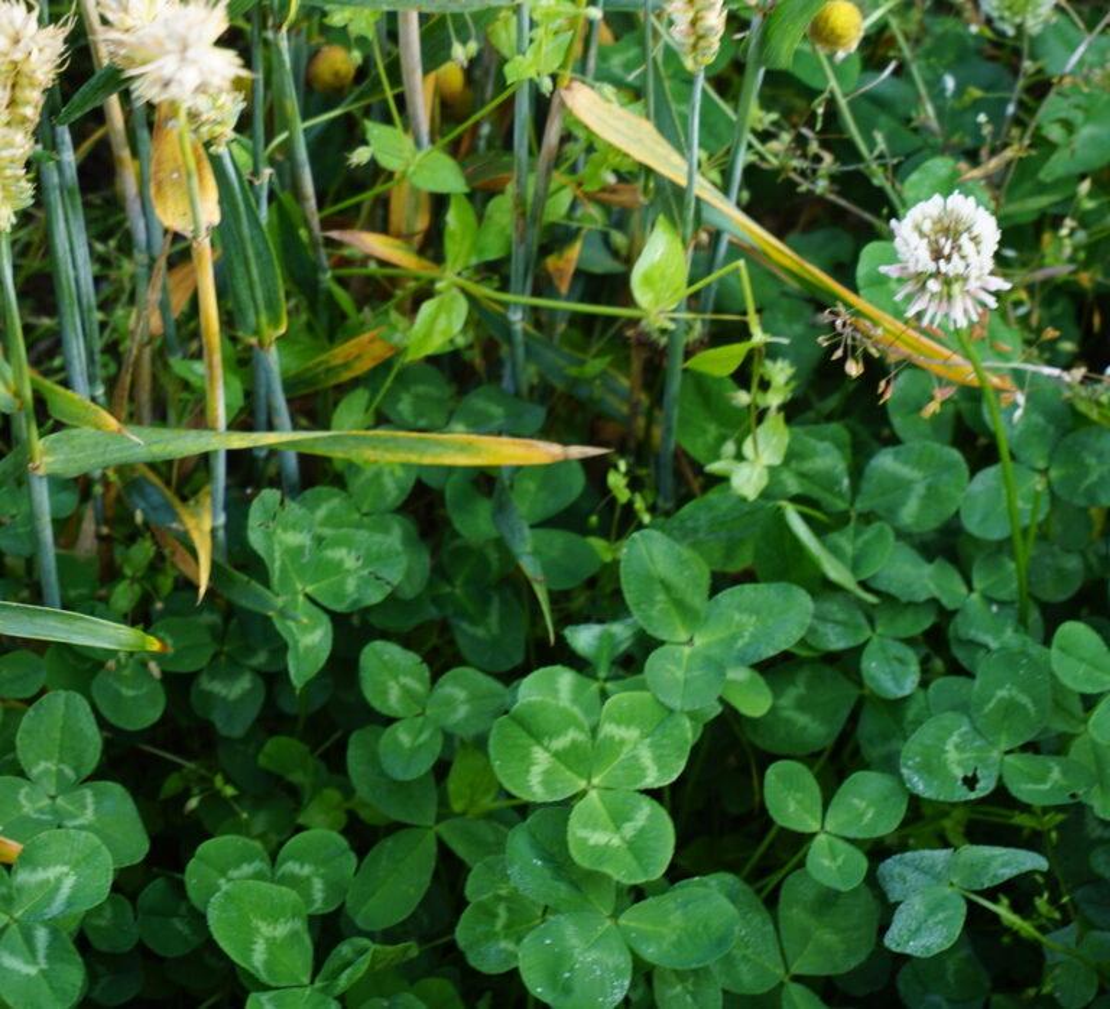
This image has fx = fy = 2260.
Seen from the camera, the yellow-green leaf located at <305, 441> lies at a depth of 38.1 centimeters.
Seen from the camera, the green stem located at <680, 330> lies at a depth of 41.1 centimeters.
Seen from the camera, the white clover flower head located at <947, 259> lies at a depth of 36.5 centimeters.
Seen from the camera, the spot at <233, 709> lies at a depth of 41.9 centimeters.
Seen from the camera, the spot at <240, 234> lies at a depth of 38.4 centimeters.
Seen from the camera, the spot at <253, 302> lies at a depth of 39.0 centimeters.
